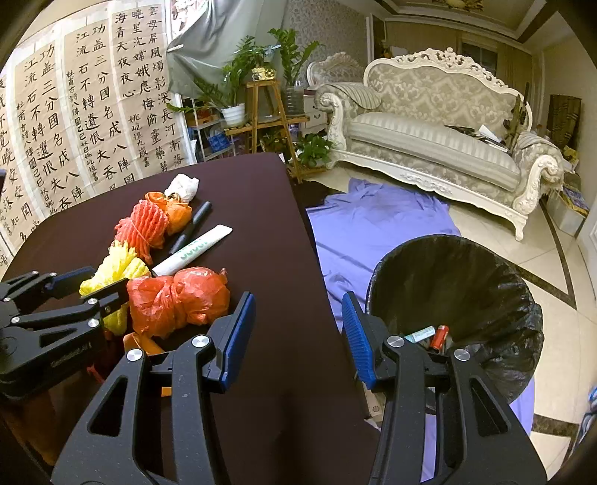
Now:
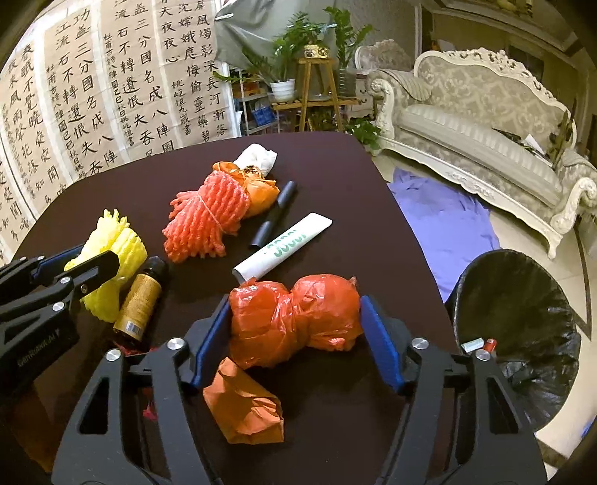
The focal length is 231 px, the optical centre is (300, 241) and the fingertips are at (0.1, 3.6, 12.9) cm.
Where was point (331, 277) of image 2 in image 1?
[199, 269]
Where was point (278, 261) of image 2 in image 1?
[184, 263]
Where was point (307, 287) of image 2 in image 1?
[180, 276]
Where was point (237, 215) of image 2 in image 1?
[158, 232]
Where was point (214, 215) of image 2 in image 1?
[141, 233]
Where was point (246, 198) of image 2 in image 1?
[165, 218]
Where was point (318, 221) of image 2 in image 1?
[221, 230]
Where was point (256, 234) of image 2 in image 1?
[174, 246]
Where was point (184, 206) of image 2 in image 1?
[121, 229]
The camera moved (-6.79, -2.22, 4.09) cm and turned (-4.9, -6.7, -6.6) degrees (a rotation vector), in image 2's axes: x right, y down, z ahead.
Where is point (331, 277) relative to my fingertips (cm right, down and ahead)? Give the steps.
In image 1: (199, 269)
Lens distortion: too large to triangulate
Depth ≈ 12.0 cm
Right of the camera = (x - centre x) × depth / focal length = (331 - 300) × 12.0 / 231 = 1.6 cm
Down from the camera = (y - centre y) × depth / focal length = (277 - 241) × 12.0 / 231 = 1.9 cm
Offset = (right, down, depth) - fingertips = (1.6, 1.9, 12.0) - (0.1, 3.6, 12.9) = (1.5, -1.7, -0.9) cm
Between the fingers? no
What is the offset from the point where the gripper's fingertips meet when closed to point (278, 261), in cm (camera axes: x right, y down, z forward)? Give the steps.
In image 1: (184, 263)
Lens distortion: too large to triangulate
Depth ≈ 16.1 cm
Right of the camera = (x - centre x) × depth / focal length = (278 - 300) × 16.1 / 231 = -1.5 cm
Down from the camera = (y - centre y) × depth / focal length = (261 - 241) × 16.1 / 231 = 1.4 cm
Offset = (right, down, depth) - fingertips = (-1.5, 1.4, 16.1) - (0.1, 3.6, 12.9) = (-1.6, -2.2, 3.2) cm
Between the fingers? no
